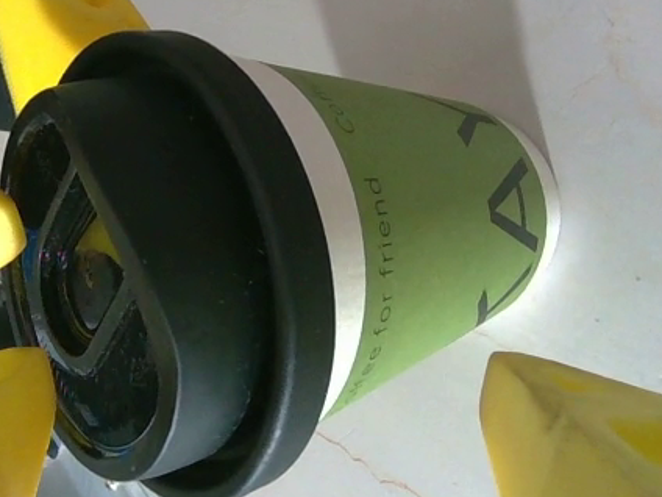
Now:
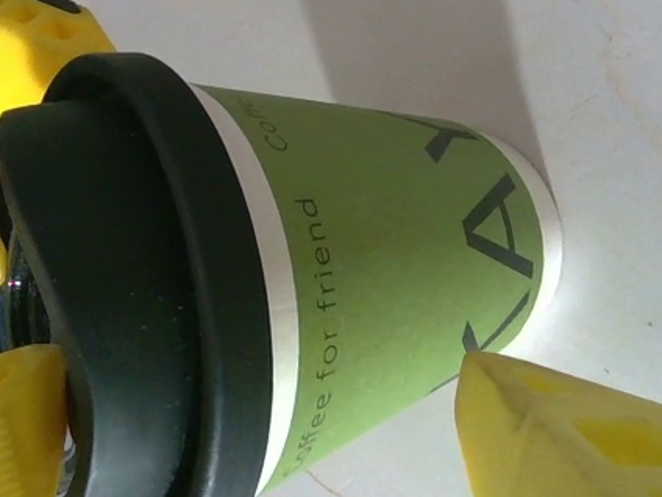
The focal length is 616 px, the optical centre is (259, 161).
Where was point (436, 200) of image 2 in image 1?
[464, 175]
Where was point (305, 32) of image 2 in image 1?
[313, 8]
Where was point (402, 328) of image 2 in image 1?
[440, 288]
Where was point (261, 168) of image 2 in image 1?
[330, 151]
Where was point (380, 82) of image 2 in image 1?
[389, 58]
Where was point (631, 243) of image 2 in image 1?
[624, 209]
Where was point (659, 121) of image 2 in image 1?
[654, 101]
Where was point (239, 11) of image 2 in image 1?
out of view
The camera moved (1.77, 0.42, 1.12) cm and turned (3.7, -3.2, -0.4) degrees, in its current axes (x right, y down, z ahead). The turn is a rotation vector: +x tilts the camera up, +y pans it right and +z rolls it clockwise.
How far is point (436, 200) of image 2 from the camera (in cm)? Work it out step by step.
Same point in image 1: (464, 175)
Lens distortion: small
With the camera's turn undone = (464, 175) rotated by (-3.7, 3.2, 0.4) degrees = (504, 217)
Parallax in x = 504 - 436 = 68 px
Pixels from centre = 504 - 259 = 245 px
Depth = (focal length × move right - pixels from centre × move ahead) / parallax = (616 × 1.77 - 245 × 1.12) / 68 = (1090.32 - 274.4) / 68 = 815.92 / 68 = 12.0 cm
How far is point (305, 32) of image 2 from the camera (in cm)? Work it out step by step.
Same point in image 1: (313, 8)
Lens distortion: small
With the camera's turn undone = (313, 8) rotated by (-3.7, 3.2, 0.4) degrees = (348, 49)
Parallax in x = 348 - 305 = 43 px
Pixels from centre = 348 - 259 = 89 px
Depth = (focal length × move right - pixels from centre × move ahead) / parallax = (616 × 1.77 - 89 × 1.12) / 43 = (1090.32 - 99.68) / 43 = 990.64 / 43 = 23.0 cm
